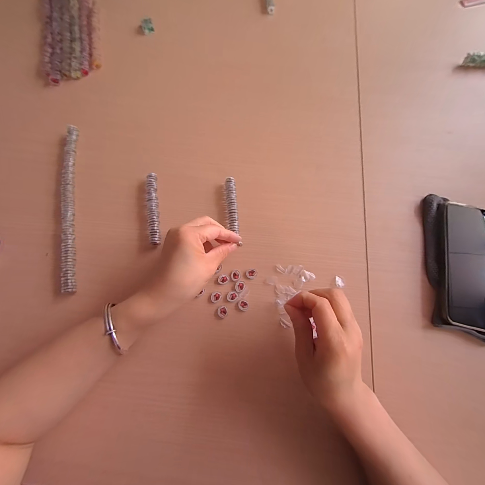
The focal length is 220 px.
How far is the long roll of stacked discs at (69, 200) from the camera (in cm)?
32.9
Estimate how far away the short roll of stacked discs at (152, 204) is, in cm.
32.5
